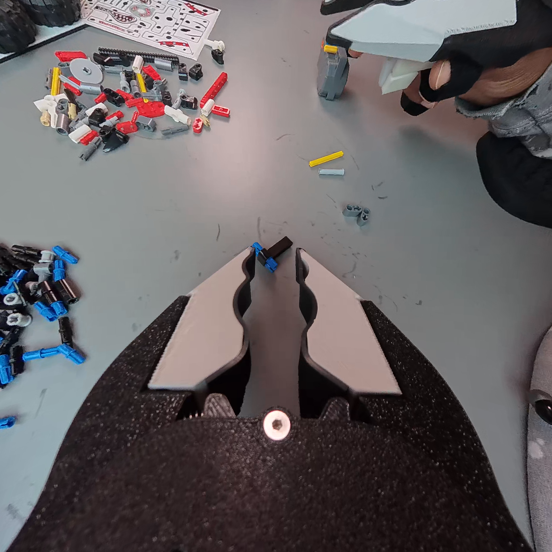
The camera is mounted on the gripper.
[request] What distance separates the grey table @ column 268, row 179 from the yellow axle @ column 325, row 158? Tell me briefly.
[reply] About 0.061 m.
[request] Is the sticker sheet @ column 155, row 21 more than 0.1 m from where the picture was taken?
[reply] Yep.
[request] Depth estimate for point column 490, row 241, please. Tell me briefly.
[reply] About 0.223 m from the camera.
[request] How much distance separates the camera from the grey table @ column 268, row 179? Answer in a sentence.
[reply] It's about 0.210 m away.
[request] Report the point-to-point distance between point column 67, row 259 and the sticker sheet @ column 155, row 21. Answer in a sentence.
[reply] I'd say 0.293 m.
[request] Along the viewing direction, how far away is the yellow axle @ column 325, row 158? Answer in a sentence.
[reply] It's 0.223 m away.
